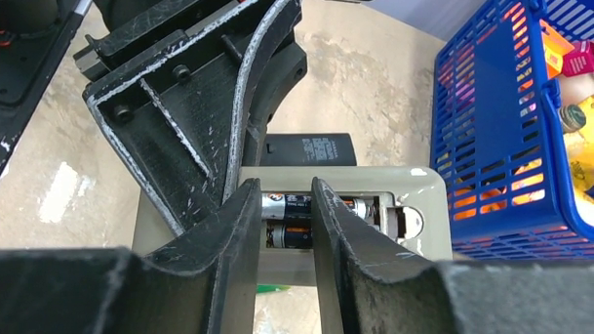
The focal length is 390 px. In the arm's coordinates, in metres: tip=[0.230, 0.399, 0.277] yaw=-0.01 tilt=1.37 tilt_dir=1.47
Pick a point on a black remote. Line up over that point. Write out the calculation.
Black remote: at (311, 148)
Where the gripper would land: (280, 191)
Gap right in the image ≈ 0.132 m
Gap up in the image ≈ 0.148 m
Image right, in the arm's axes = (cos(yaw), sin(yaw)) = (cos(-0.01), sin(-0.01)) = (1.000, -0.010)
Image up, in the arm's axes = (-sin(yaw), cos(yaw)) = (0.010, 1.000)
Move = gap right × image right + gap up × image up = 0.132 × (1.000, -0.010) + 0.148 × (0.010, 1.000) = (0.133, 0.147) m
New position = tip + move = (0.230, 0.399) + (0.133, 0.147) = (0.363, 0.546) m
Distance to move = √(0.133² + 0.147²) = 0.198 m
Lined up already (within 0.02 m)? 0.198 ≥ 0.02, so no
